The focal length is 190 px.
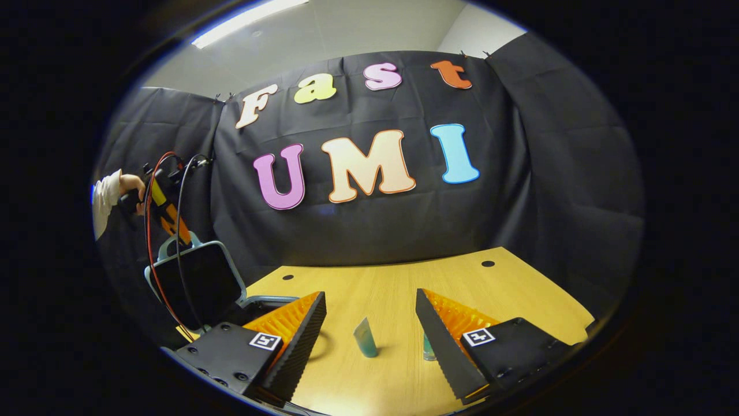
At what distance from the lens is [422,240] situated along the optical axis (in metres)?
0.795

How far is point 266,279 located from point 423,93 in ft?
4.272

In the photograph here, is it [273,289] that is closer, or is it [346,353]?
[346,353]

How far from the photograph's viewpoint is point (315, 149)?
806 millimetres

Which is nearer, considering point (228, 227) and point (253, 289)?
point (253, 289)

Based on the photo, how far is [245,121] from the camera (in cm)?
84.7

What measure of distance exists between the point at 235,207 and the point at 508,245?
5.055ft

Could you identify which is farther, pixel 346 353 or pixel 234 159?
pixel 234 159

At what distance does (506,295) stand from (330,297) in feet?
1.922

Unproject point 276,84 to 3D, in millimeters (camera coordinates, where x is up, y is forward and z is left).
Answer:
(967, 812, 621)

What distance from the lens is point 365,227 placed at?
813 millimetres

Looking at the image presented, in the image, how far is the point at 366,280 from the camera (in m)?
0.692

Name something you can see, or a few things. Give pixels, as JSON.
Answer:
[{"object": "raised lid", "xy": [197, 283]}]

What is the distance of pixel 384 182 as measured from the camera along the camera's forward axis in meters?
0.785

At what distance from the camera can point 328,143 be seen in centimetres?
79.6

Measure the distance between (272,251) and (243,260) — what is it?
273 mm

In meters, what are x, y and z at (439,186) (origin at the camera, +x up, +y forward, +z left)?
(0.138, 0.765, -0.298)

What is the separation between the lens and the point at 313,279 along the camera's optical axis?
2.421 feet
